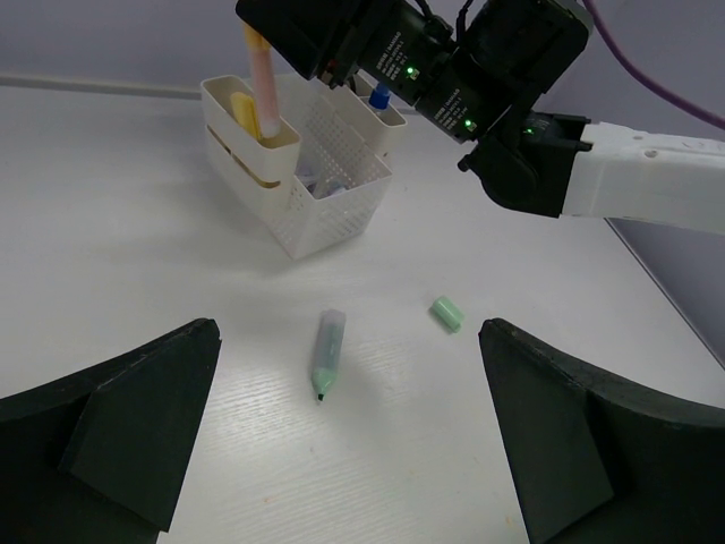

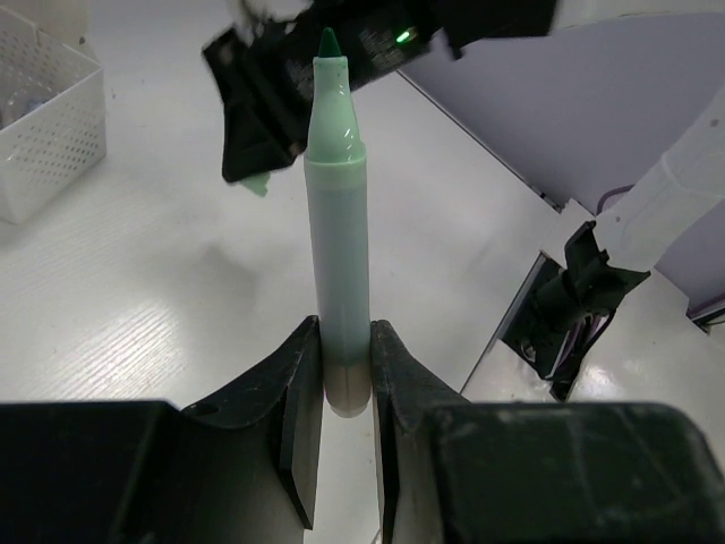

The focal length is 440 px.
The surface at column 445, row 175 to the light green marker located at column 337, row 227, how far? 0.605 metres
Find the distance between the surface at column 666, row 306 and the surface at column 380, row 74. 0.683 metres
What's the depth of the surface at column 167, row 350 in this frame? 0.371 metres
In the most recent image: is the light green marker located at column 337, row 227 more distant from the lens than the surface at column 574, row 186 no
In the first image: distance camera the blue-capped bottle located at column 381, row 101 0.519 metres
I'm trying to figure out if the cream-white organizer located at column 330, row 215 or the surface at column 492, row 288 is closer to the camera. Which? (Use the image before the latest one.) the cream-white organizer located at column 330, row 215
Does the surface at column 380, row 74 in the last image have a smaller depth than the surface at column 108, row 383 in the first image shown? no
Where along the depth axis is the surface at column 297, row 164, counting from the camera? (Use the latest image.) 0.553 metres
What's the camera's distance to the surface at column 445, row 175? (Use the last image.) 0.676 metres
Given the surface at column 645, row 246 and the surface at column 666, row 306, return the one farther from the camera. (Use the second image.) the surface at column 666, row 306
